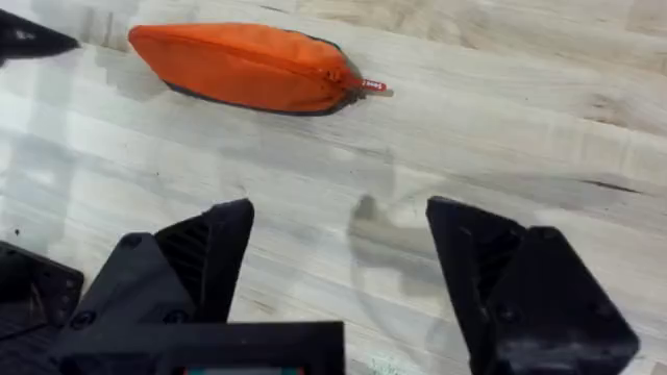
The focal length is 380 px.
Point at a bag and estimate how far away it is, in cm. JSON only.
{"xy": [245, 64], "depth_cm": 35.4}
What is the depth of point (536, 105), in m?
0.384
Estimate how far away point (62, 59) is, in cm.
50.2
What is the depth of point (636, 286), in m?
0.364
